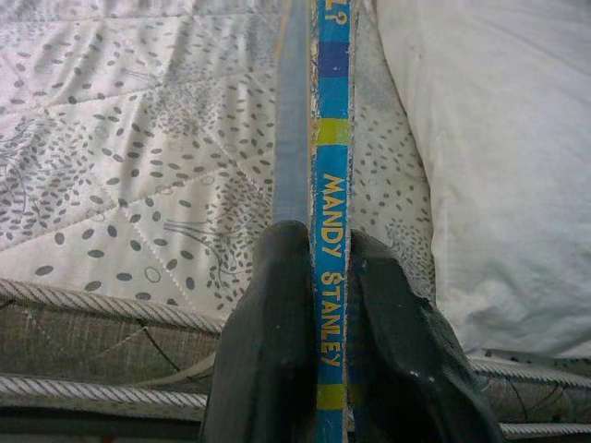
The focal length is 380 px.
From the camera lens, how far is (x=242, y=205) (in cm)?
29.5

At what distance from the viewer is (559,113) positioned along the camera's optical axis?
1.057 ft

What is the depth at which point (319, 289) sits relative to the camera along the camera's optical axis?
74 millimetres

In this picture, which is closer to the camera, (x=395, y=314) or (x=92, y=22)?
(x=395, y=314)

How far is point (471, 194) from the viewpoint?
0.322 metres

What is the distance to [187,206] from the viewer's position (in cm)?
27.5

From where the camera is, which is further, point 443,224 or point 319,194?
point 443,224

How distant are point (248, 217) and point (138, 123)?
11.9 cm

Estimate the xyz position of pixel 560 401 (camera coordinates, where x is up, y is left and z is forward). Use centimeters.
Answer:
(-16.1, -23.2, 34.0)

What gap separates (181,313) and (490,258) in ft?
0.771

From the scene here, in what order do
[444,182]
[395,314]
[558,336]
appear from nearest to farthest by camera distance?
1. [395,314]
2. [558,336]
3. [444,182]

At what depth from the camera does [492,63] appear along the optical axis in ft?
1.239

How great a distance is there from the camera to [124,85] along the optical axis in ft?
1.049

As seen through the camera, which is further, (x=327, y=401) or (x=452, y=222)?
(x=452, y=222)

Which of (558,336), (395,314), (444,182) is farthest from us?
(444,182)

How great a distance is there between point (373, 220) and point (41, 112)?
28.4 centimetres

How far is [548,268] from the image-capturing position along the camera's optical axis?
28.3cm

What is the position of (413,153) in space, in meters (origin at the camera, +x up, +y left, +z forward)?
(0.084, -0.135, 0.456)

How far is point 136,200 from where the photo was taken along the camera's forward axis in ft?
0.859

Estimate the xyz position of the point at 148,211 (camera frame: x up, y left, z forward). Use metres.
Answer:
(0.008, 0.107, 0.261)

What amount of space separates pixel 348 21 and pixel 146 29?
1.243 ft

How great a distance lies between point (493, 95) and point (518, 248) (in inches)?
6.19

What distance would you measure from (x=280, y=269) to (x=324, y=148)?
0.026 metres
